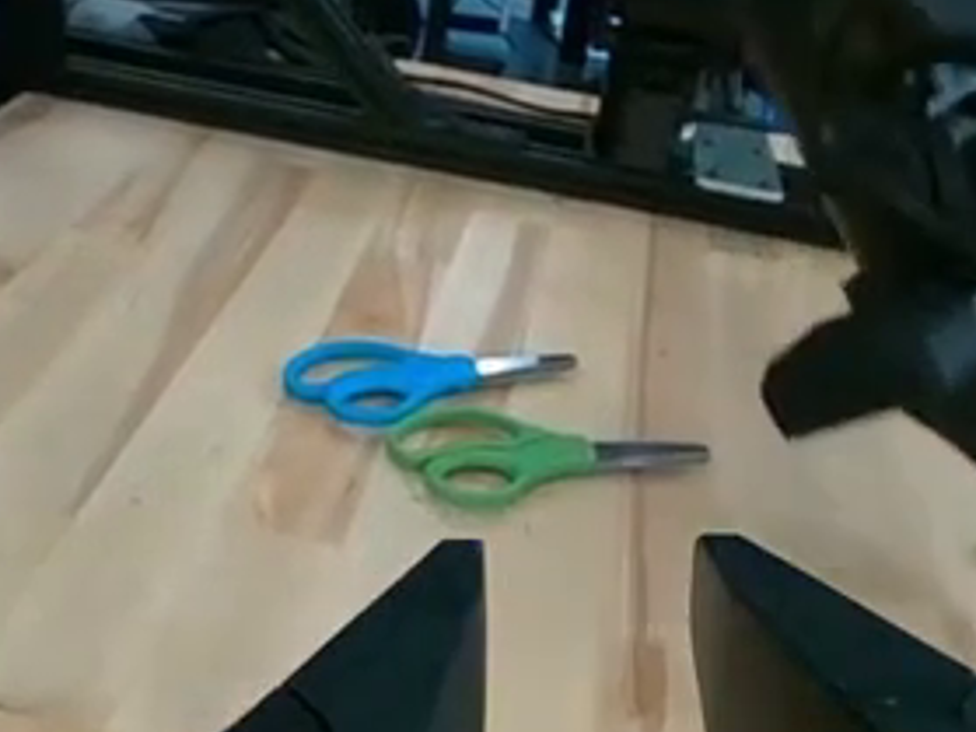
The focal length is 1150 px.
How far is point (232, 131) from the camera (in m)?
0.66
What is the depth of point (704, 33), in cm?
59.5
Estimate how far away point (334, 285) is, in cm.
52.9
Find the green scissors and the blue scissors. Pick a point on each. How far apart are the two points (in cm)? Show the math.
Green scissors: pixel (484, 467), depth ~ 42.7 cm
Blue scissors: pixel (397, 376), depth ~ 46.2 cm
Gap across the image ~ 5.0 cm
Depth gap = 46.2 - 42.7 = 3.5 cm
Total distance = sqrt(gap across the image**2 + depth gap**2) = sqrt(5.0**2 + 3.5**2) = 6.1 cm
